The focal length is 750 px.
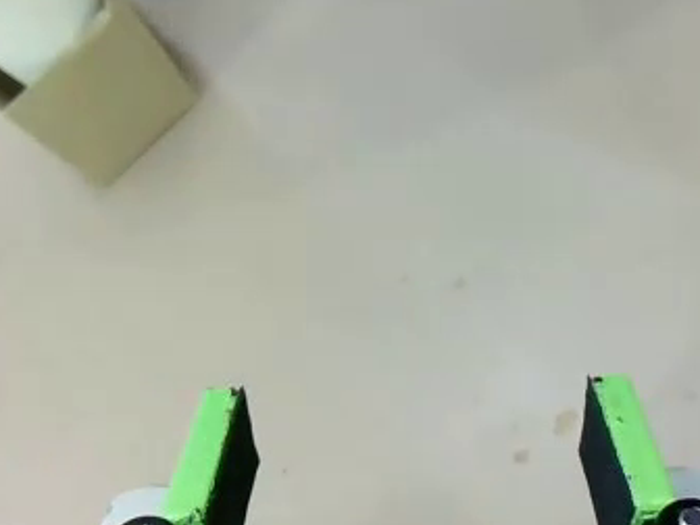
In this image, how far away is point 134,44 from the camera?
389 mm

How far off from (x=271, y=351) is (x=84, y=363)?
4.67 inches

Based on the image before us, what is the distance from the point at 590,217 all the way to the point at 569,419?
0.297 ft

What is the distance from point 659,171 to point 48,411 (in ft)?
1.125

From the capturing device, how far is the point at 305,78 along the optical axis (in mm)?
417

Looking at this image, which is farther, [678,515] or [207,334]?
[207,334]

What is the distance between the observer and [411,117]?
1.250 feet

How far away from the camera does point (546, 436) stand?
11.84 inches

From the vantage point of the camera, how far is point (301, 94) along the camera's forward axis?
0.415 m

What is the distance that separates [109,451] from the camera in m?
0.378

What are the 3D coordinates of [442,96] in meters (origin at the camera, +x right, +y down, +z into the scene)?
(0.047, -0.084, 0.379)

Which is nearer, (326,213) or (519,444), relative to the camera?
(519,444)

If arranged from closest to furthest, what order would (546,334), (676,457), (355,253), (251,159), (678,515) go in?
(678,515) < (676,457) < (546,334) < (355,253) < (251,159)

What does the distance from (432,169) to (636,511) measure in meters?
0.276

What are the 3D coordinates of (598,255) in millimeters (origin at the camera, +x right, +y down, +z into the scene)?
(108, -3, 319)

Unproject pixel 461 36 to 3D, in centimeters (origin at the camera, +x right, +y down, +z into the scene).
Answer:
(5.9, -12.0, 38.9)

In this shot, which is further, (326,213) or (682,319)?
(326,213)

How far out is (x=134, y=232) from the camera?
0.424 metres

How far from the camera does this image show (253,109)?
42.4 centimetres

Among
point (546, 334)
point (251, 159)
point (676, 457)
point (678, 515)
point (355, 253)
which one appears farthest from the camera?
point (251, 159)

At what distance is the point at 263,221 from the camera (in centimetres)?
39.2

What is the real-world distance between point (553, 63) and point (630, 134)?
0.057 meters

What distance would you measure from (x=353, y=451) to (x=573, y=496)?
0.098 metres
